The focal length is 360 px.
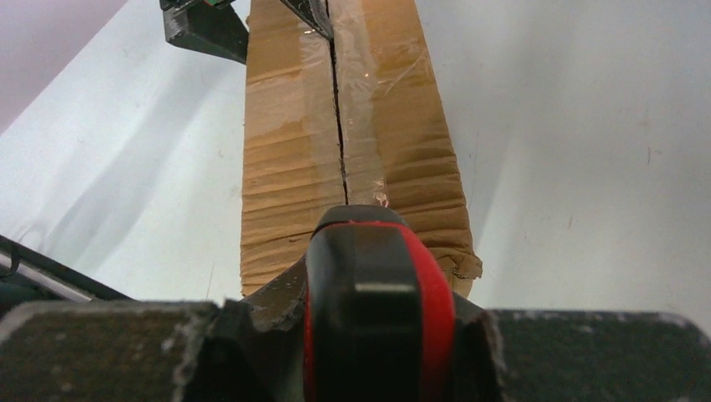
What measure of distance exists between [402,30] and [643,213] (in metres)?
0.357

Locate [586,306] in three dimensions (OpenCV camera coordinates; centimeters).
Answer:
(23.7, 10.9, 37.2)

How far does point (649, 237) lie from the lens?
0.396 meters

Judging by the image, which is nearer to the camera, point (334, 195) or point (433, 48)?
point (334, 195)

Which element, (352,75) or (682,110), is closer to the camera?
(352,75)

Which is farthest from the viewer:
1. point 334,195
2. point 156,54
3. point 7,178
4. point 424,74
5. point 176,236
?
point 156,54

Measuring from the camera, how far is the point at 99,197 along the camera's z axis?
0.475 metres

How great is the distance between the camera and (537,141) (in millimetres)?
458

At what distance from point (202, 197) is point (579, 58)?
0.555 meters

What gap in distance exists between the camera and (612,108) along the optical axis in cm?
47.0

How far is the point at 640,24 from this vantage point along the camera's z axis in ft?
1.727

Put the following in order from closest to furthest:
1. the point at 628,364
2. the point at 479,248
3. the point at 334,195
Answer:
the point at 628,364
the point at 334,195
the point at 479,248

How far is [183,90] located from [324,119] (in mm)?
409

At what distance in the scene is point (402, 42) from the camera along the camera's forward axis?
256 millimetres

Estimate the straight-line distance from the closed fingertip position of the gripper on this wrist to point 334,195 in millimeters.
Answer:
68

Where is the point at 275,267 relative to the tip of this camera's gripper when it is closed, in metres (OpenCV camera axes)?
(-0.046, 0.019, 0.051)

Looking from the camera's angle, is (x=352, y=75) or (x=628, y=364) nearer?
(x=628, y=364)

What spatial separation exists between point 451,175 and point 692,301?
349 mm

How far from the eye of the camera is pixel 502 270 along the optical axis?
0.393 meters

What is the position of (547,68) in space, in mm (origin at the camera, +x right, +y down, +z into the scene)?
(268, -189, 507)

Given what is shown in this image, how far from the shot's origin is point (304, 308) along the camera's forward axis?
8.0 cm

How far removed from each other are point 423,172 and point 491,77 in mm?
367

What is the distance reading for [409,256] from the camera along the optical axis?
7.2 centimetres

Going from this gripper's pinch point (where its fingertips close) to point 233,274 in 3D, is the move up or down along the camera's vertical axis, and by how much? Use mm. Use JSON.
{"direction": "down", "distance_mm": 66}

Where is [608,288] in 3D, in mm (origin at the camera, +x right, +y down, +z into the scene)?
(263, 92, 377)

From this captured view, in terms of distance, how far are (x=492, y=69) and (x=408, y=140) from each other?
0.363m

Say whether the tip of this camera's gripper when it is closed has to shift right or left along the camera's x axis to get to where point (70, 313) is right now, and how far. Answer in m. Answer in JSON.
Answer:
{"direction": "left", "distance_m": 0.028}
